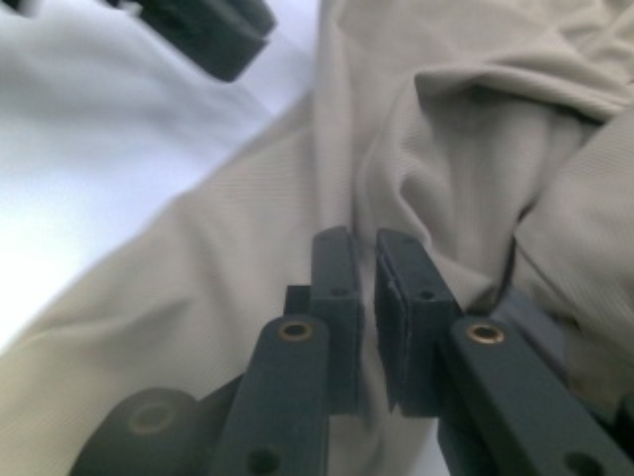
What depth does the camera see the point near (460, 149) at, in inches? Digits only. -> 5.3
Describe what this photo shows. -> A close-up view shows a dark two-fingered gripper reaching in over a crumpled, beige, finely ribbed cloth. The cloth lies on a bright white surface. Part of another dark object is visible near the top.
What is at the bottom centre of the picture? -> The gripper's fingers
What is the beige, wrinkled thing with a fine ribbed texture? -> A piece of cloth
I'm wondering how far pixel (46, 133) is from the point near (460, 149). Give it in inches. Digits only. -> 6.4
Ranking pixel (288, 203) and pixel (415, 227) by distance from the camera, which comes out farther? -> pixel (288, 203)
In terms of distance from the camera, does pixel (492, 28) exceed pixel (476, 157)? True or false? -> True.
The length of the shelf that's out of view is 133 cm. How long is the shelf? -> 133 cm
